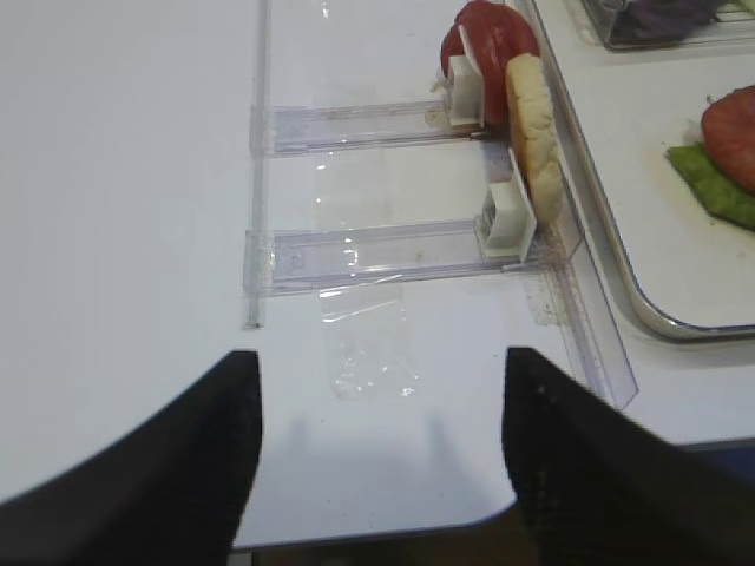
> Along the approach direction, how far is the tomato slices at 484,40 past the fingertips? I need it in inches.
9.9 in
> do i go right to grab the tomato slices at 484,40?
yes
